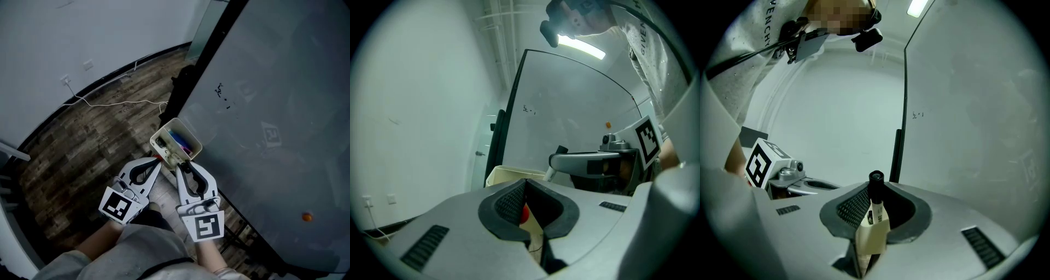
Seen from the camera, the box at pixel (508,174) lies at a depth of 16.2 cm.
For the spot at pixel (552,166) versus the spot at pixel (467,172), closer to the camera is the spot at pixel (552,166).
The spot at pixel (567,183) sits 21.1 cm from the camera.
